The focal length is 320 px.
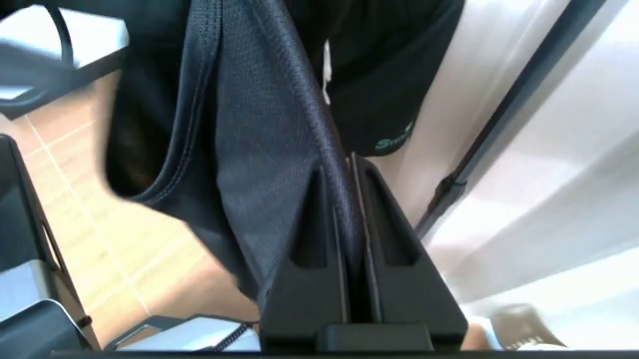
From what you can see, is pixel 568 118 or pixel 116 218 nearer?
pixel 568 118

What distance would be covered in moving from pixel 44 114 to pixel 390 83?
1.607 metres

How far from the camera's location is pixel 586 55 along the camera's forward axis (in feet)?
1.342

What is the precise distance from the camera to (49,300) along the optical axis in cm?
31.7

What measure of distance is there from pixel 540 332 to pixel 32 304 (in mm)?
1096

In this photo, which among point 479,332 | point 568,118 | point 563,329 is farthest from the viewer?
point 479,332

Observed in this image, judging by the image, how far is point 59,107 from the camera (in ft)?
4.789

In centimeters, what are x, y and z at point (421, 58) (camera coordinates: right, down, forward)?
(18.0, -20.8, 54.7)

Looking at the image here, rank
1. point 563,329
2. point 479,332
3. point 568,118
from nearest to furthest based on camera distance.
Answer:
point 568,118, point 563,329, point 479,332

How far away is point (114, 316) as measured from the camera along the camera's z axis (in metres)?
1.028

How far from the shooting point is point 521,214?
721mm

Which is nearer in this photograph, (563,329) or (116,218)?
(563,329)

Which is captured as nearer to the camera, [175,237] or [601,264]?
[601,264]

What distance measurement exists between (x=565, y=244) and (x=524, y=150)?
22.6 centimetres

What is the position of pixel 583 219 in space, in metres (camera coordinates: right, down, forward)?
(0.488, 0.073, 0.579)

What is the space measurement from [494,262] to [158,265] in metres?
1.067

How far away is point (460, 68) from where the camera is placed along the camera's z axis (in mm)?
584

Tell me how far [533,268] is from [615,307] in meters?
0.151

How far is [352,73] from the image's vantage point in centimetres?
55.0

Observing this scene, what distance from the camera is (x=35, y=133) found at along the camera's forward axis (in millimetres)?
1381

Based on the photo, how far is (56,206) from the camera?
1.213 metres

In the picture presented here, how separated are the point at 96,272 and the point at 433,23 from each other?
1.248m

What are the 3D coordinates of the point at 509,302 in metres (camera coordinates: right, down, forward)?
(0.562, 0.357, 0.925)
